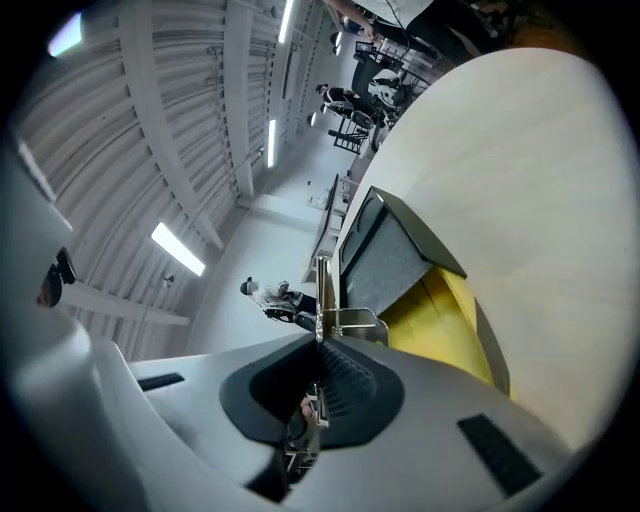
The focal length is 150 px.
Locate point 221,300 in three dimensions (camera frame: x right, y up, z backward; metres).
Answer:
(-1.988, -0.967, -2.698)

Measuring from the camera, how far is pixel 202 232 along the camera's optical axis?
2.430 meters

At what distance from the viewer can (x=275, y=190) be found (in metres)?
4.072

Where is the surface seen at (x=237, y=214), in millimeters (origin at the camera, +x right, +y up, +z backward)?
(-2104, 1010, -3568)

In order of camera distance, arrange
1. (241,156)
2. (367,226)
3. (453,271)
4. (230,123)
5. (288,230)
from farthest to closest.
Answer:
(288,230)
(241,156)
(230,123)
(367,226)
(453,271)

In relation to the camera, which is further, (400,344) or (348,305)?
(348,305)

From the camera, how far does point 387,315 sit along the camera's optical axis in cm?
23.8

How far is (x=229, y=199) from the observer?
3221 mm

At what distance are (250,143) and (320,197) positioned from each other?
2.396m

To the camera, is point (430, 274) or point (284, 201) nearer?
point (430, 274)

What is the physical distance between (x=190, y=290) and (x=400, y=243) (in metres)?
3.641

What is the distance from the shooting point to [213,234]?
256.4cm

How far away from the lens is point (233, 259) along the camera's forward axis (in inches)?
122.86

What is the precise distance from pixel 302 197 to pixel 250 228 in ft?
5.653

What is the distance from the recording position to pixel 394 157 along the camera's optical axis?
0.389 metres

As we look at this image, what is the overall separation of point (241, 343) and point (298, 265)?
2065 millimetres

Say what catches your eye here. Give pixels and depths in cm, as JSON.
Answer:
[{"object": "container", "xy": [391, 265], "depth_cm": 18.8}]

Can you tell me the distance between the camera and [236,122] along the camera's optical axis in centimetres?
198.7
